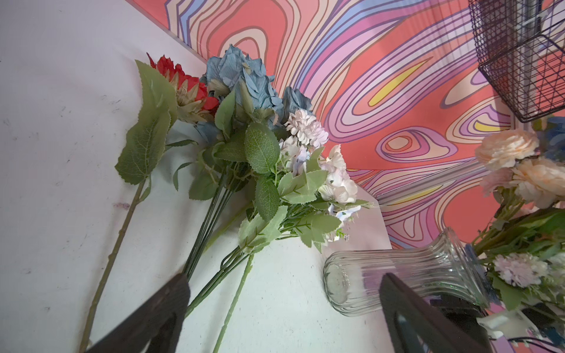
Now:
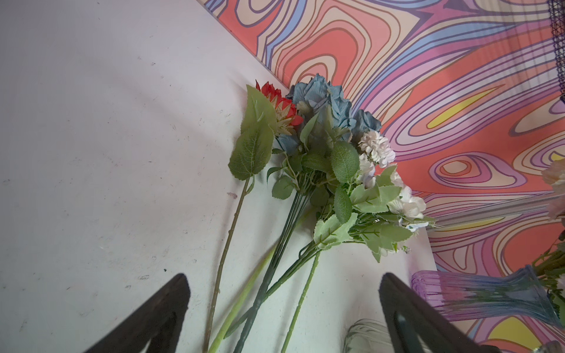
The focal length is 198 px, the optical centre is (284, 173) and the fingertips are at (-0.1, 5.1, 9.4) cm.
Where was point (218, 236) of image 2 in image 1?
[96, 265]
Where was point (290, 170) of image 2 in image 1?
[203, 164]
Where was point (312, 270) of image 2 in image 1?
[243, 277]
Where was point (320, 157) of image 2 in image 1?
[238, 145]
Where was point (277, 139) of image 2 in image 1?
[197, 128]
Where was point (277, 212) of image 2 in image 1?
[195, 217]
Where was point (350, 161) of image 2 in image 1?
[268, 147]
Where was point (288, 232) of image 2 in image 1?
[203, 241]
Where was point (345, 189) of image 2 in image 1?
[272, 180]
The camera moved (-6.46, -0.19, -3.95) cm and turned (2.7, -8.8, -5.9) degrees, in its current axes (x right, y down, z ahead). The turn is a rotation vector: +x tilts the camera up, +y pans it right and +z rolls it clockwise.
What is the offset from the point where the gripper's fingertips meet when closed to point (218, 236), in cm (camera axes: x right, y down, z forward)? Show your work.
In image 1: (96, 265)
Lens distortion: small
With the camera's turn undone = (96, 265) rotated by (-2.7, 8.8, 5.9) degrees = (136, 248)
Disparity in x = 136 − 218 = -82 px
Pixels from centre = 136 − 284 = -148 px
Depth = (focal length × move right − pixels from centre × move ahead) / disparity = (198 × (-6.46) − (-148) × (-3.95)) / (-82) = (-1279.08 − 584.6) / (-82) = -1863.68 / (-82) = 22.7 cm
Right of the camera ≈ -7.5 cm
Down from the camera ≈ 6.8 cm
From the fingertips = (right, down, depth) − fingertips = (-7.5, 6.8, 22.7) − (-0.1, 5.1, 9.4) = (-7.4, 1.7, 13.3) cm
Would closing now pinch that exact spot? no
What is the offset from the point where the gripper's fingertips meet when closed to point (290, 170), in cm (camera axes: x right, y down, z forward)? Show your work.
In image 1: (203, 164)
Lens distortion: small
With the camera's turn undone = (203, 164) rotated by (-2.7, 8.8, 5.9) degrees = (238, 167)
Disparity in x = 238 − 290 = -52 px
Pixels from centre = 238 − 284 = -46 px
Depth = (focal length × move right − pixels from centre × move ahead) / disparity = (198 × (-6.46) − (-46) × (-3.95)) / (-52) = (-1279.08 − 181.7) / (-52) = -1460.78 / (-52) = 28.1 cm
Right of the camera = (x − centre x) × depth / focal length = (290 − 284) × 28.1 / 198 = 0.9 cm
Down from the camera = (y − centre y) × depth / focal length = (170 − 173) × 28.1 / 198 = -0.4 cm
From the fingertips = (right, down, depth) − fingertips = (0.9, -0.4, 28.1) − (-0.1, 5.1, 9.4) = (1.0, -5.5, 18.7) cm
Would closing now pinch that exact spot? no
